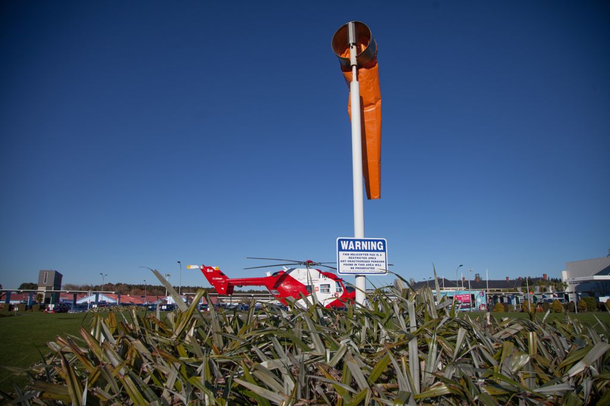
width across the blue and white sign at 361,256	0.56 m.
